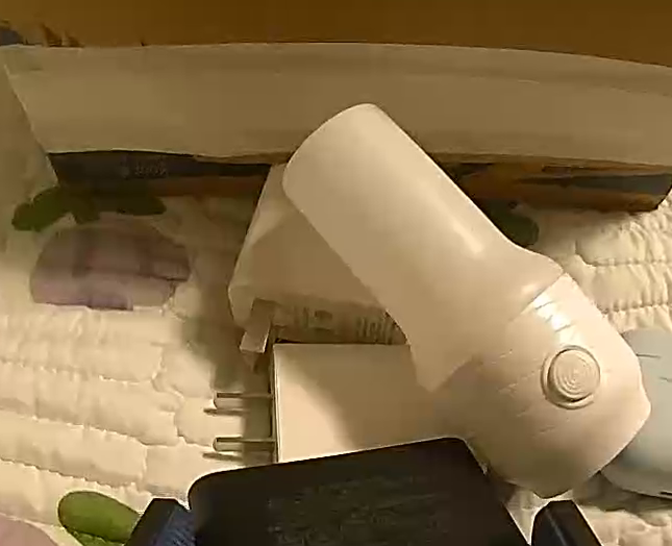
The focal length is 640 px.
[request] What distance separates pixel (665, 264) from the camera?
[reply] 0.194m
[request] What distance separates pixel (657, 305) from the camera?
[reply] 0.185m
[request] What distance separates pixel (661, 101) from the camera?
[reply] 0.165m
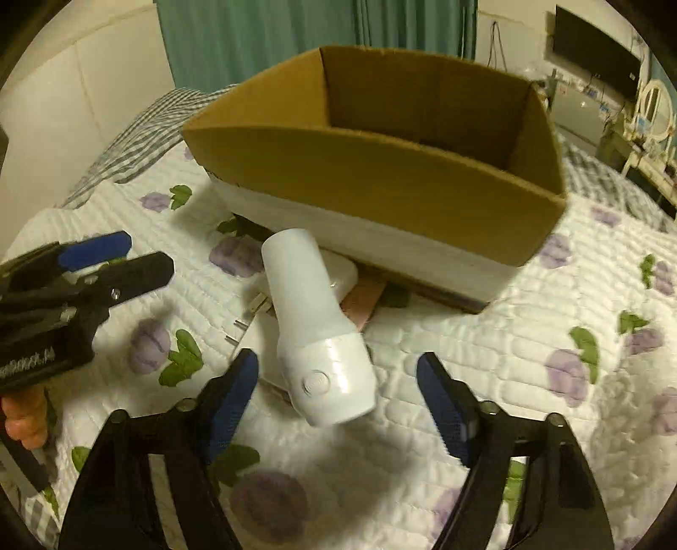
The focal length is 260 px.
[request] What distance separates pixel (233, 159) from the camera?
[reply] 0.132m
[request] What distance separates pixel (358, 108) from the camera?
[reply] 0.245m
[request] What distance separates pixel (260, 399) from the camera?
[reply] 0.145m
